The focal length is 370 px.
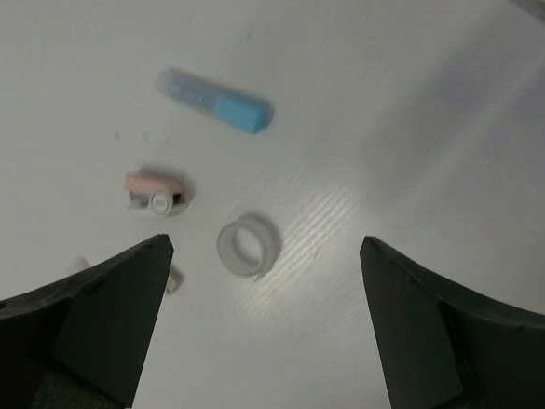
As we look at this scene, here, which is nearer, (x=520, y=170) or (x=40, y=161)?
(x=520, y=170)

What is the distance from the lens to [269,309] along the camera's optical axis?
34.4 cm

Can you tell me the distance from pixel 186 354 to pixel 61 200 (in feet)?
0.76

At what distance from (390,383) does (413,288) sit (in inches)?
1.56

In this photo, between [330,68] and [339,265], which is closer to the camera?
[330,68]

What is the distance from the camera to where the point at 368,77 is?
279 millimetres

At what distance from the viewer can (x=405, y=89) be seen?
0.27m

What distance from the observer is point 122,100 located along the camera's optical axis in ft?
1.23

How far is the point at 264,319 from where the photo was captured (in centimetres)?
34.8

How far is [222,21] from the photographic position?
320 mm

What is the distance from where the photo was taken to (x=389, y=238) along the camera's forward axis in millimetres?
291

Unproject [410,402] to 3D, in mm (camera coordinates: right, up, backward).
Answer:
(36, -51, -94)

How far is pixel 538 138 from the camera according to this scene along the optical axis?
242 millimetres

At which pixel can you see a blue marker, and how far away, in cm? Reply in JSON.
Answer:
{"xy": [216, 102], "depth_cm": 31.6}

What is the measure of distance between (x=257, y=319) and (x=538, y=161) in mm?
263

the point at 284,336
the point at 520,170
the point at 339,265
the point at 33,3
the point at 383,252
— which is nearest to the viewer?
the point at 383,252

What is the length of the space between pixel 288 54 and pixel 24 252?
42.1 cm

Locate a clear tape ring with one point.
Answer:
(247, 245)

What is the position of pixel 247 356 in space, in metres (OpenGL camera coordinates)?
(-0.025, -0.150, -0.363)
